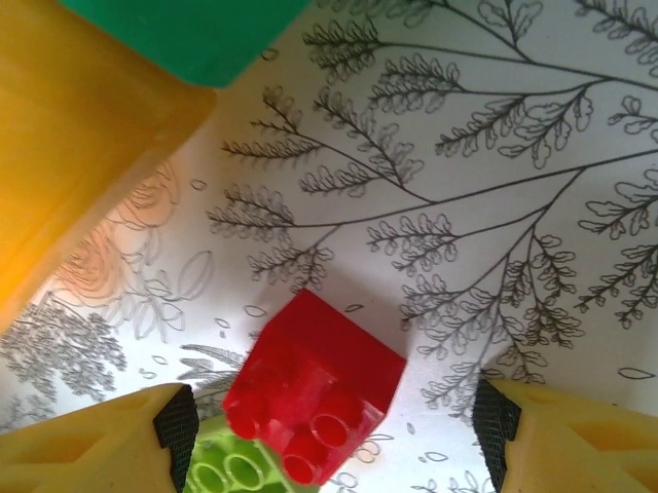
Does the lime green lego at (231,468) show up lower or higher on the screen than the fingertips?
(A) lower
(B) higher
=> A
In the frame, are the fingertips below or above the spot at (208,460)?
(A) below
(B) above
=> B
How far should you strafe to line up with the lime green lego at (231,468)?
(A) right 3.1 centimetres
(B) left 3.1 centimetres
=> B
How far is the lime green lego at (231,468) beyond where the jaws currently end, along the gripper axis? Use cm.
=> 0.9 centimetres
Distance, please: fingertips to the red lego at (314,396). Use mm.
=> 7 millimetres
